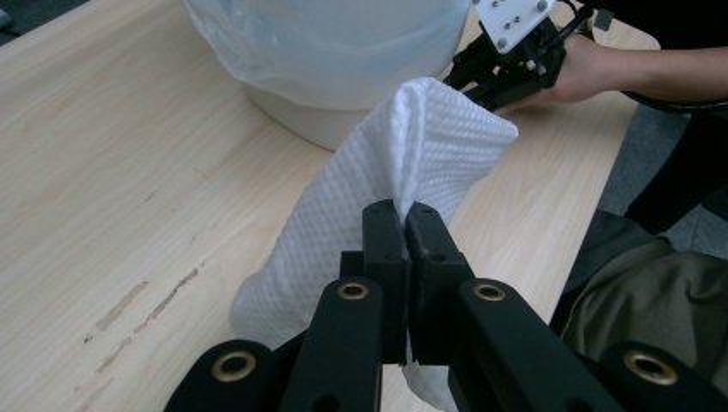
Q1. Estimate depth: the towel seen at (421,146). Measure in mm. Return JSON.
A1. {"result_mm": 120}

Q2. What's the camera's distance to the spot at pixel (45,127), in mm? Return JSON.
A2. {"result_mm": 348}

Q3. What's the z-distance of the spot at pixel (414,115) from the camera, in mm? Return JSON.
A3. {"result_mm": 120}

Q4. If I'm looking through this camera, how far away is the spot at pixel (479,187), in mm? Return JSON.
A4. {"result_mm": 369}

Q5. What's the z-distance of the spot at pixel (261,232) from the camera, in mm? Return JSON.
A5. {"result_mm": 322}

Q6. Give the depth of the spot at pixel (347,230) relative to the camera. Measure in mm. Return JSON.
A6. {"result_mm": 147}

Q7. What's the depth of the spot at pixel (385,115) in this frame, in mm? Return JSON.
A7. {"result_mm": 121}

